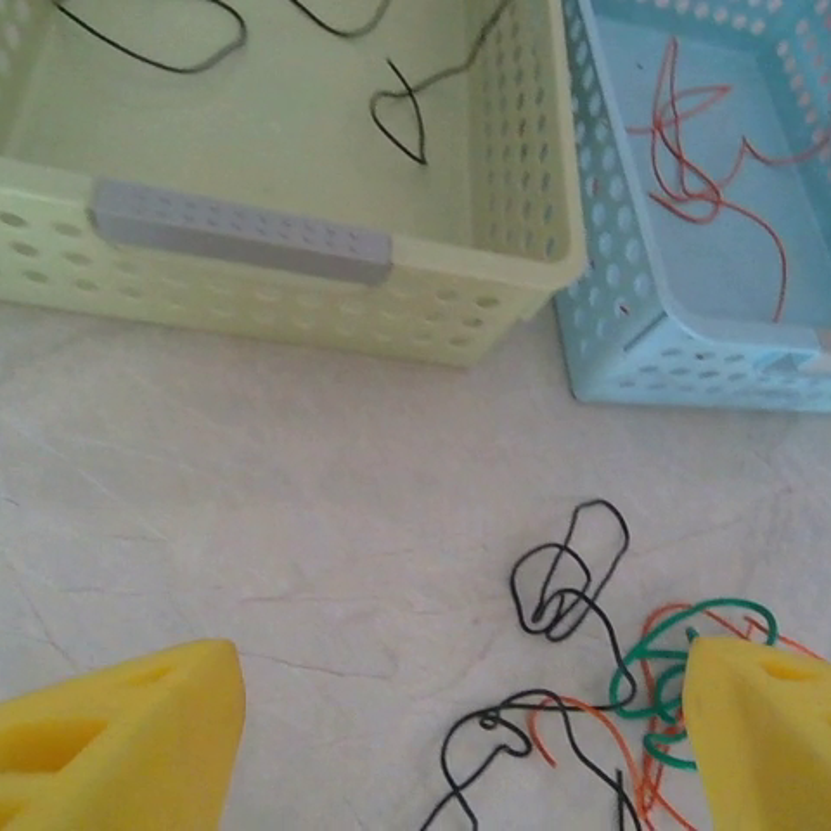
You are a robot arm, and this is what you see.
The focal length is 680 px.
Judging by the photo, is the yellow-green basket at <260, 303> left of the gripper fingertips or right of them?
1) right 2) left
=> 2
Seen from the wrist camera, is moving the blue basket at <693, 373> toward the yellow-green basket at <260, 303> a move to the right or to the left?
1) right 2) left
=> 2
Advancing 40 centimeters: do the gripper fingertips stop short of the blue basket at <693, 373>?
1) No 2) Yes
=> 1
